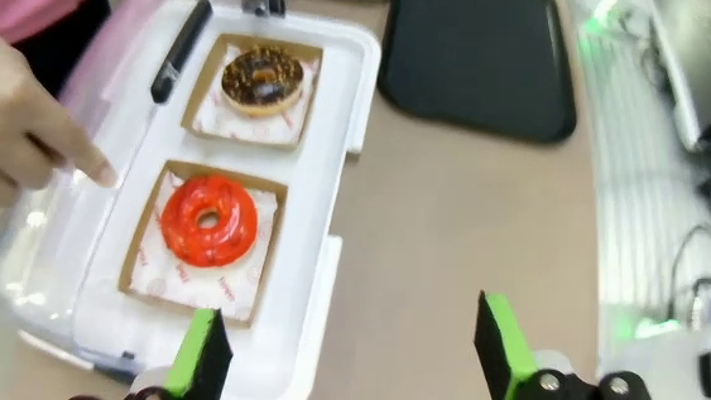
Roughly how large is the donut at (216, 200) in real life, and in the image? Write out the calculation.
Real span ≈ 9.2 cm
Opposite edges: (159, 221), (256, 221)
Apparent span = 256 - 159 = 97 px
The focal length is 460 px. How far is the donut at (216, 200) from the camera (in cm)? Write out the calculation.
Distance from the camera = focal length * real span / apparent span = 460 * 9.2 / 97 = 43.6 cm
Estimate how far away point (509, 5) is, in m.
0.635
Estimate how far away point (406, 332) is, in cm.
40.7
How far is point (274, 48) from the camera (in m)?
0.522
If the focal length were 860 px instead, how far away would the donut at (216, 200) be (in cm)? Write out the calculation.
Distance from the camera = focal length * real span / apparent span = 860 * 9.2 / 97 = 81.6 cm
